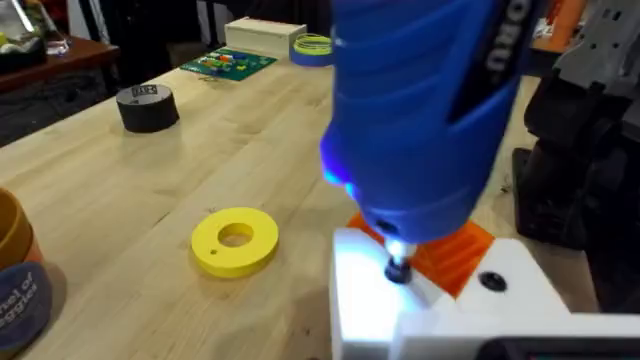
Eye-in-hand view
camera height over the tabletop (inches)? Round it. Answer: It's 11 inches up.
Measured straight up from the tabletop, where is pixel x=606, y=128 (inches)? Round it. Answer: Its height is 5 inches.
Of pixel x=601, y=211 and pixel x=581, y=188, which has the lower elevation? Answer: Pixel x=601, y=211 is lower.
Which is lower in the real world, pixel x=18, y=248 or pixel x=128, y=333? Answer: Pixel x=128, y=333 is lower.
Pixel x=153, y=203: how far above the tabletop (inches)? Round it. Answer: Its height is 0 inches.
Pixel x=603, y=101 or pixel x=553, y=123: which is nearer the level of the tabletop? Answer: It's pixel x=553, y=123.
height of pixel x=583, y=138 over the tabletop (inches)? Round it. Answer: It's 5 inches up.
